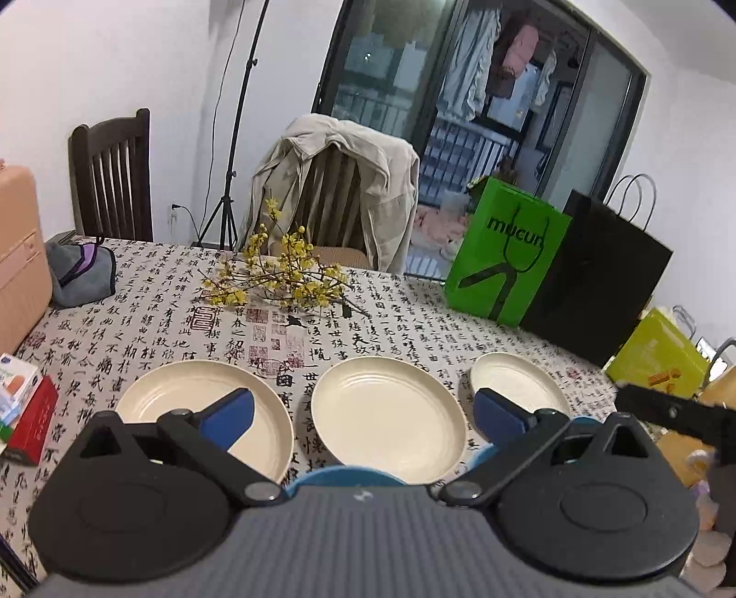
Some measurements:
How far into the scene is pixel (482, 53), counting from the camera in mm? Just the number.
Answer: 2040
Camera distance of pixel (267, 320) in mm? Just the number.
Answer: 538
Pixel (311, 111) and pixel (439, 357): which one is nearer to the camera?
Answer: pixel (439, 357)
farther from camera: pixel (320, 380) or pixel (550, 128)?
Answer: pixel (550, 128)
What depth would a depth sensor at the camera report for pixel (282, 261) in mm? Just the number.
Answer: 552
